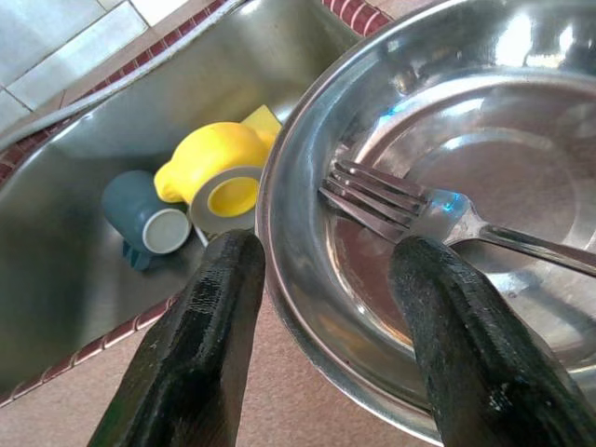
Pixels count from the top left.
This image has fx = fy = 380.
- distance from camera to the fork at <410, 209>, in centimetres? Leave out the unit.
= 14.6
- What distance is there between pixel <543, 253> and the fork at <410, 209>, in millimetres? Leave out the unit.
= 47
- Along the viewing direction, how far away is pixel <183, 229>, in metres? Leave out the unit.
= 0.428
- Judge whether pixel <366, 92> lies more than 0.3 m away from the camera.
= No
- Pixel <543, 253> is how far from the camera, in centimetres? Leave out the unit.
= 11.8
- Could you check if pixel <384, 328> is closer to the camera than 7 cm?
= No
